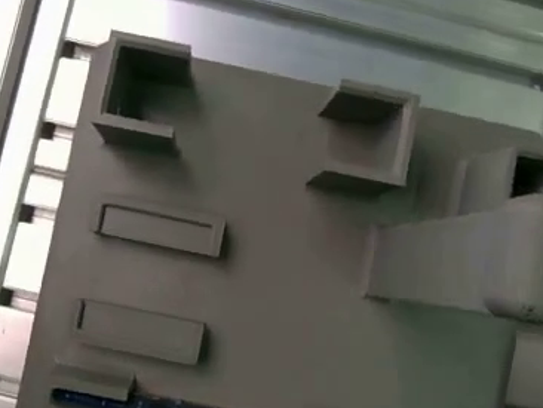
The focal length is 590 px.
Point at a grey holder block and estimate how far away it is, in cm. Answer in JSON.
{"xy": [522, 260], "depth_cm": 13.1}
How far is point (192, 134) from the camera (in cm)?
26.9
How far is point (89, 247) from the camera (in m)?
0.266
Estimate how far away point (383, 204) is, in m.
0.269
